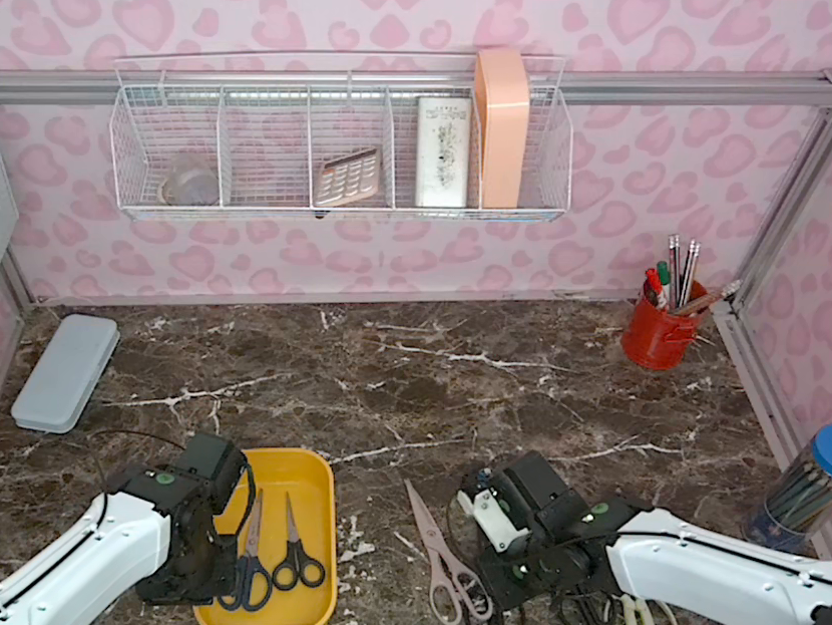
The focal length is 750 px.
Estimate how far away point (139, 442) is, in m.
1.066
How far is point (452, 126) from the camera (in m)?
0.935
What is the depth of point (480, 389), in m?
1.120
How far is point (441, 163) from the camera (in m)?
0.947
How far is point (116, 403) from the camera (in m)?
1.107
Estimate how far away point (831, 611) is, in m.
0.468
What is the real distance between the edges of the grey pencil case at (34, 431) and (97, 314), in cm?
21.2
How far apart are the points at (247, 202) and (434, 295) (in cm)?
34.9
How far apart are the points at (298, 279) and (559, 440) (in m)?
0.492
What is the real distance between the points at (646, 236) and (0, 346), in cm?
105.6
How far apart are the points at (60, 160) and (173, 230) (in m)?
0.192
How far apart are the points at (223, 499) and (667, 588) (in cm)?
39.8
